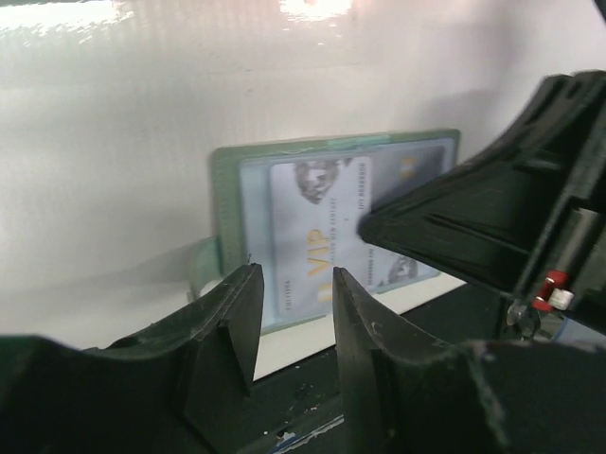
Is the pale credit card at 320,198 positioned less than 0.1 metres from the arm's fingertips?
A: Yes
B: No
A: Yes
